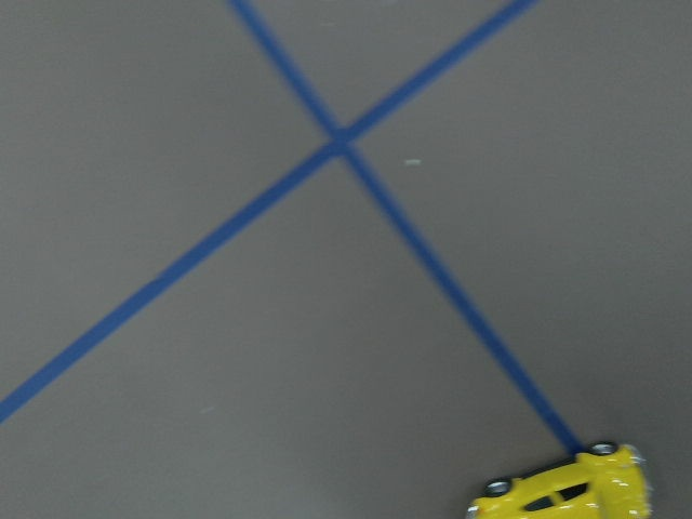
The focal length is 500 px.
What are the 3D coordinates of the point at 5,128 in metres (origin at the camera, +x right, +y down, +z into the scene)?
(-0.195, -0.077, 0.287)

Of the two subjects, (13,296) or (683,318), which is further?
(683,318)

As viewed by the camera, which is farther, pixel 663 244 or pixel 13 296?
pixel 663 244

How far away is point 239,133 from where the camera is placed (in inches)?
11.61

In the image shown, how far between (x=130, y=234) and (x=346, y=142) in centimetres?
13.8

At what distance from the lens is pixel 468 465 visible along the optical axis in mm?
311

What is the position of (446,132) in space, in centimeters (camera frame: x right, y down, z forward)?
(6.0, -7.8, 30.2)

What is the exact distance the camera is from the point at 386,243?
303 millimetres

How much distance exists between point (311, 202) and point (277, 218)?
2.3cm

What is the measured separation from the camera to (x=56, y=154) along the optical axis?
289 millimetres

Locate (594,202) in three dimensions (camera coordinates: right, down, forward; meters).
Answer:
(0.153, -0.036, 0.310)

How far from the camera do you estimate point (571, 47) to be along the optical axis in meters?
0.305

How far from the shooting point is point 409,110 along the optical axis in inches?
11.83

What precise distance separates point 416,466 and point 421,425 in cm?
2.6

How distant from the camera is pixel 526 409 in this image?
0.312 metres

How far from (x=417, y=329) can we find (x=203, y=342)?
12.9cm

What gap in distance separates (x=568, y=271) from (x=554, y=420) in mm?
93

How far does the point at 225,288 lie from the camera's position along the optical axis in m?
0.298

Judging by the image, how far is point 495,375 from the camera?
310 millimetres

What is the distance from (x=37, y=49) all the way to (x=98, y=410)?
21.2cm
